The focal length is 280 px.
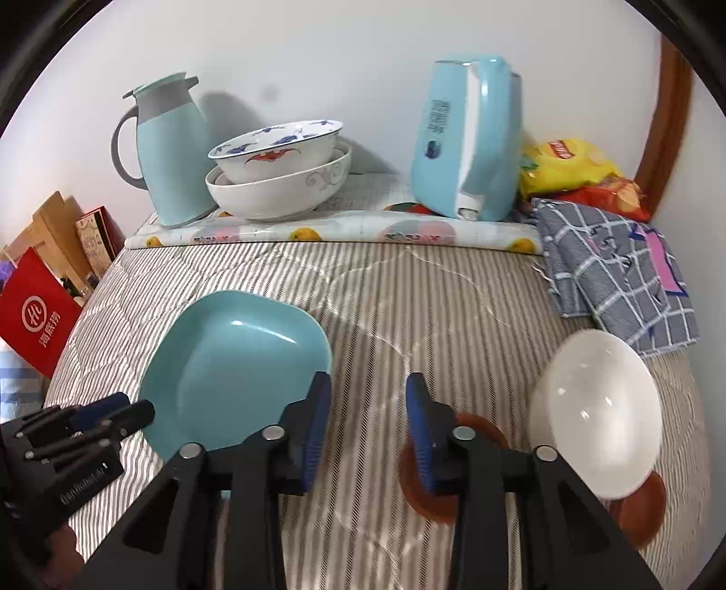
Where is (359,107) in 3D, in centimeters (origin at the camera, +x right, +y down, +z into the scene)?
(-1.4, -30.3, 34.1)

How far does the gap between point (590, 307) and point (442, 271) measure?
0.157 meters

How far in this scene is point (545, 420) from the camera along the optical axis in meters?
0.127

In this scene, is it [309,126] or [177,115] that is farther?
[309,126]

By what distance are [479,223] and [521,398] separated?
186 mm

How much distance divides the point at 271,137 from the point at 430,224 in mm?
287

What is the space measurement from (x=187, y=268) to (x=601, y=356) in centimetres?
43.5

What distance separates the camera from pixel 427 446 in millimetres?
75

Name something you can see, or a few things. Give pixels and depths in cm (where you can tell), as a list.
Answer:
- checked cloth [617, 272]
- fruit-print mat [336, 234]: 29.2 cm
- white bowl [595, 404]: 17.2 cm

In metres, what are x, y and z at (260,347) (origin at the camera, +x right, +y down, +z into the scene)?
(-0.084, 0.029, 0.203)

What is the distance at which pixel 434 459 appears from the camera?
0.227ft

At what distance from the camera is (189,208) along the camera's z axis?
337 millimetres

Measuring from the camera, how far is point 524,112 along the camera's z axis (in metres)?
0.309

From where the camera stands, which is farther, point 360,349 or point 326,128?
point 326,128

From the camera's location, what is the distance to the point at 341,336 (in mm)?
230

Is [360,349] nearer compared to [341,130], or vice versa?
[360,349]

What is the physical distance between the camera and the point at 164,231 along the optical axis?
0.315 metres

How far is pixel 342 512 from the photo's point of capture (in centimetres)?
14.6
